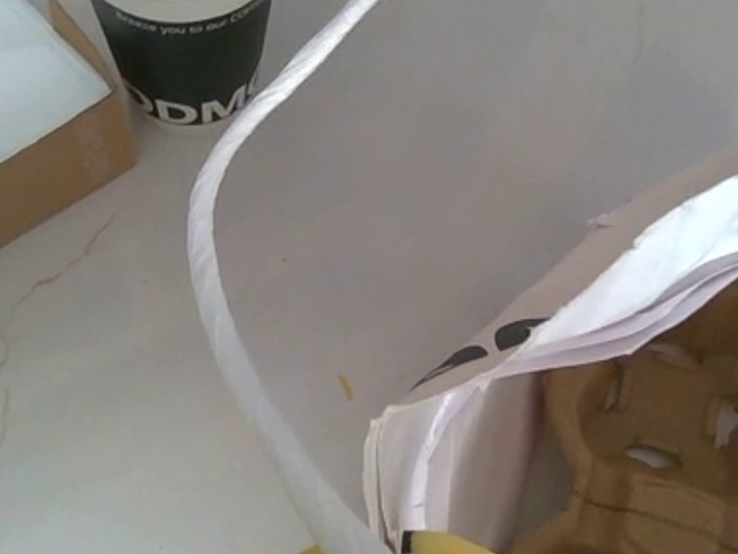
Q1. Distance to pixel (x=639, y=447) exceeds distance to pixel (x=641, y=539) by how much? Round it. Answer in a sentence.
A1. The offset in depth of pixel (x=639, y=447) relative to pixel (x=641, y=539) is 5 cm.

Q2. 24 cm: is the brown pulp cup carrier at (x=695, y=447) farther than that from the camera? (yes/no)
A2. yes

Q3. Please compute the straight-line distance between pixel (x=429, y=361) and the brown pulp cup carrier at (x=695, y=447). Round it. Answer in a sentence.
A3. A straight line from pixel (x=429, y=361) to the brown pulp cup carrier at (x=695, y=447) would be 12 cm long.

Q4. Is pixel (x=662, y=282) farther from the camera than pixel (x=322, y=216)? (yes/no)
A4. no

